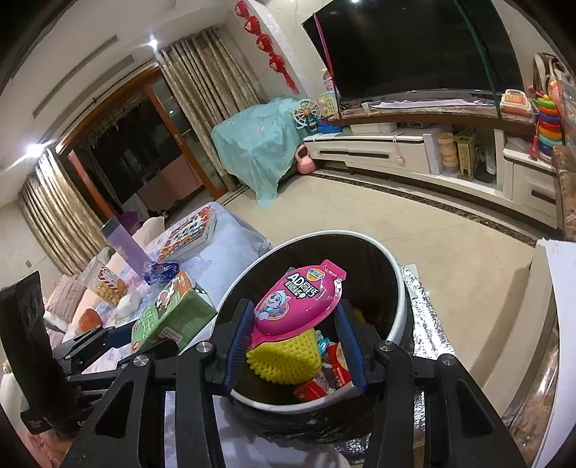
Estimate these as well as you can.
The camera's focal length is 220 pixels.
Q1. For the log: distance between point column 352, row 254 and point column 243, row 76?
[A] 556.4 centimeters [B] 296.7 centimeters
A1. [B]

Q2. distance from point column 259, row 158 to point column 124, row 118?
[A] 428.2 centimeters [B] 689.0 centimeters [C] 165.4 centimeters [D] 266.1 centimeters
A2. [D]

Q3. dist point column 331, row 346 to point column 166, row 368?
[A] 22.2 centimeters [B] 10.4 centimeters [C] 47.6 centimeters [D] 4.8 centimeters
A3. [A]

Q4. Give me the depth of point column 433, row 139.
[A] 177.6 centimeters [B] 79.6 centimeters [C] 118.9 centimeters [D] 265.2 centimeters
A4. [B]

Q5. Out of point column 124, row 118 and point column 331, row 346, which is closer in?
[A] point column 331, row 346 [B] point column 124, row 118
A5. [A]

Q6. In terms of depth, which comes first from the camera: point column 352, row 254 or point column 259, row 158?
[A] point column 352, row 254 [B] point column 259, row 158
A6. [A]

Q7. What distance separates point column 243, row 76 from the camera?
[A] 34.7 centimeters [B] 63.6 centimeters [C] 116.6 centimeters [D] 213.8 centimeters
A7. [D]

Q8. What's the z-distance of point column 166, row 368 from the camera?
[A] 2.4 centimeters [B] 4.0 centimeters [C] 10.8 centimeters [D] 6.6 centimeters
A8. [D]

